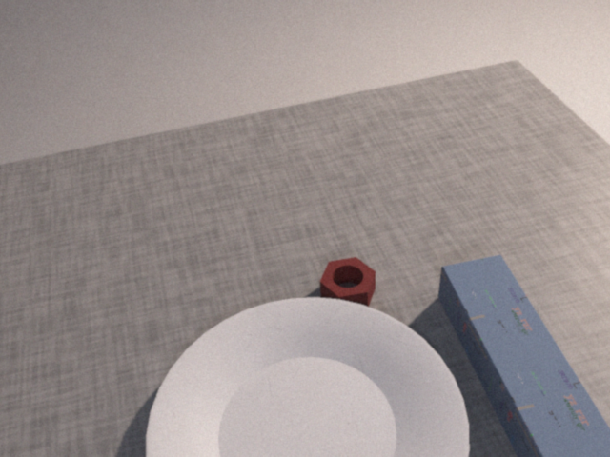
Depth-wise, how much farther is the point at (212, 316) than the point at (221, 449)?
Looks like 8.9 centimetres.
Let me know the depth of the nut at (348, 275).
It's roughly 53.2 centimetres from the lens.
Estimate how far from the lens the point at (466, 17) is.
About 242.7 centimetres.
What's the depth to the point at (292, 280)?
It's roughly 54.3 centimetres from the lens.
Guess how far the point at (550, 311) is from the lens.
About 50.5 centimetres from the camera.
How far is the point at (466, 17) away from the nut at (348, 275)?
About 213.2 centimetres apart.
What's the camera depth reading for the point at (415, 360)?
46.1 centimetres.
